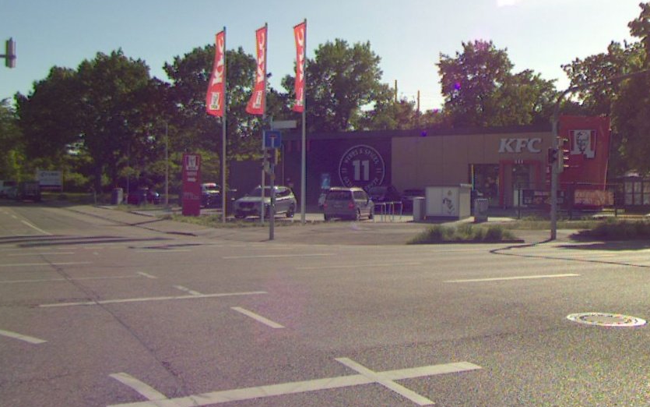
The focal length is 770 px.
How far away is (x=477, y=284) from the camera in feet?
35.7

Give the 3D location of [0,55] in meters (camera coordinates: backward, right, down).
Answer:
(-24.64, -10.06, -4.44)

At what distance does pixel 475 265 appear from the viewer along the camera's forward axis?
14.3 meters

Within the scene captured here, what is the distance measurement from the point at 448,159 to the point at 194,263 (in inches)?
1558

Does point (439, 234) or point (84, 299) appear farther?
point (439, 234)

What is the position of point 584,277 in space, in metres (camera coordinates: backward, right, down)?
(-11.90, 4.12, 1.13)

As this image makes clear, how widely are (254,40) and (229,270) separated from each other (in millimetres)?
24912

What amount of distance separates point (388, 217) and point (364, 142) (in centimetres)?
2115

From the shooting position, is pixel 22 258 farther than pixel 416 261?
Yes

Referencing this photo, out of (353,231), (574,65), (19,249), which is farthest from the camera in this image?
(574,65)

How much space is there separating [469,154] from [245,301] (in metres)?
44.9

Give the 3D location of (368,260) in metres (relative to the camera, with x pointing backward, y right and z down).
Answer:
(-15.90, 0.92, 1.12)

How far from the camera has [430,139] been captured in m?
53.6

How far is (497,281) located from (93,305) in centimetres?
576

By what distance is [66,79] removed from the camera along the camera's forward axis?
79.6 meters

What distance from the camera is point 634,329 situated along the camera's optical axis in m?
7.53

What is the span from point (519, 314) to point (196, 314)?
11.6 ft

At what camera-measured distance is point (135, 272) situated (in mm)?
13537

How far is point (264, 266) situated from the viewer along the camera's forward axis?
14.6 m

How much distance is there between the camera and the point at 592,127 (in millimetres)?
48935

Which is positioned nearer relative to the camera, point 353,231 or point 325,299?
point 325,299

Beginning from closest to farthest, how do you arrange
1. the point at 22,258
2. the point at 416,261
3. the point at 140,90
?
the point at 416,261, the point at 22,258, the point at 140,90

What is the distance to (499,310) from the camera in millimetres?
8673
